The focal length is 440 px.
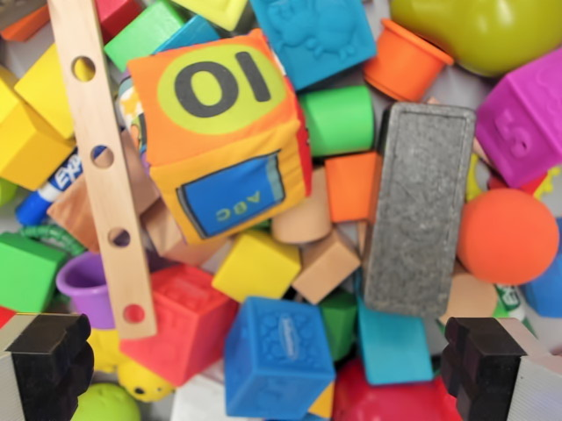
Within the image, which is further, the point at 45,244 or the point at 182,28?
the point at 45,244

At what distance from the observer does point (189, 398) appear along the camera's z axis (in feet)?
1.02

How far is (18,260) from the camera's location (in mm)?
302

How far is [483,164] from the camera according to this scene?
12.53 inches

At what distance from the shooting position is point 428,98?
0.30 m

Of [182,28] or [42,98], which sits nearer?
[182,28]

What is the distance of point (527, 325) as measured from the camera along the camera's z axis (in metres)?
0.34

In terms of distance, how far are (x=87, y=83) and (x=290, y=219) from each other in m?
0.14

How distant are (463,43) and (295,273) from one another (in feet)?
0.56

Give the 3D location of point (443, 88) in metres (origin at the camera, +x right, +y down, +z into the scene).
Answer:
(0.106, -0.085, 0.305)

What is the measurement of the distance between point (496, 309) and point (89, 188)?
0.28m

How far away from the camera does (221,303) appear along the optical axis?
0.979ft

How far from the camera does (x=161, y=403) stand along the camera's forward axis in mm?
371

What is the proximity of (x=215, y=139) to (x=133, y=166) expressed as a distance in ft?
0.39

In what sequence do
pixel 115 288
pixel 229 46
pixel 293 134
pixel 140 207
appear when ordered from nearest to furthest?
pixel 293 134 → pixel 229 46 → pixel 115 288 → pixel 140 207

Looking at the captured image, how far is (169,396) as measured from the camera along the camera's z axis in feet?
1.21

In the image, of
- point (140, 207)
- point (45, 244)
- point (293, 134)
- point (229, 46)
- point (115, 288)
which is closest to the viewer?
point (293, 134)

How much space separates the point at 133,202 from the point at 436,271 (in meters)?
0.19

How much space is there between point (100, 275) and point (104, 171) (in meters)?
0.10

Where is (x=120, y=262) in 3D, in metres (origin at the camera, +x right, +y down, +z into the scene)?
(-0.103, 0.032, 0.277)

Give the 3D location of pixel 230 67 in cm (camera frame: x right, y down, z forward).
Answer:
(-2.8, -7.3, 22.3)

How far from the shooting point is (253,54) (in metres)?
0.23

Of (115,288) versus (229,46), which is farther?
(115,288)
